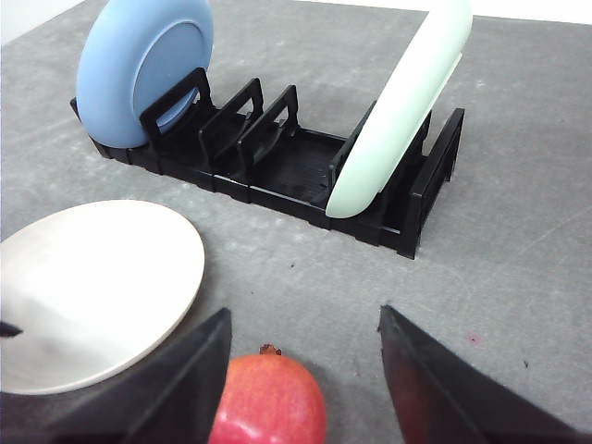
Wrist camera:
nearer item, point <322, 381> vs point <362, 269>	point <322, 381>
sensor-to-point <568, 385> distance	28.4 centimetres
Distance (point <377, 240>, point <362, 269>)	3.1 centimetres
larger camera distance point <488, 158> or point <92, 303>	point <488, 158>
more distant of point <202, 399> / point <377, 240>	point <377, 240>
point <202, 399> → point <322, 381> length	22.5 centimetres
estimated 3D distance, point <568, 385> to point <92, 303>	38.2 centimetres
